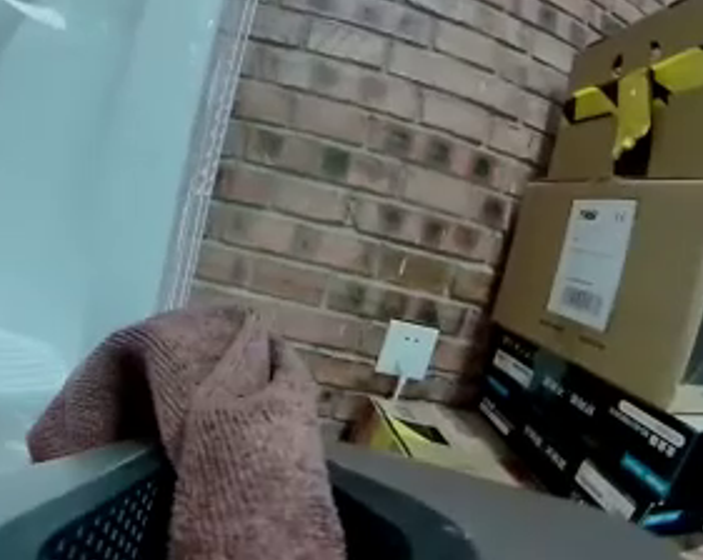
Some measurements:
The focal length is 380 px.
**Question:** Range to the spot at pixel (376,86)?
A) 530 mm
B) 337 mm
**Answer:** A)

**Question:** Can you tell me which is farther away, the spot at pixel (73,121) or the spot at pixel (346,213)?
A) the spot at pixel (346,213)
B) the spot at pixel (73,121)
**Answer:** A)

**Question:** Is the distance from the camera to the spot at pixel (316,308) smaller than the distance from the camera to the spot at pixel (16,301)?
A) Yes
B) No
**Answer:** B)

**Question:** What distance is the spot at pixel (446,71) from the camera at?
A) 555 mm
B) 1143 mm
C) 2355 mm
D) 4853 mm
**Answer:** A)

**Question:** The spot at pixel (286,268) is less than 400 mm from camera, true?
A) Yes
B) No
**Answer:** B)

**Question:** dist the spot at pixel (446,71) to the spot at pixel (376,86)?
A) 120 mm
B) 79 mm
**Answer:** A)

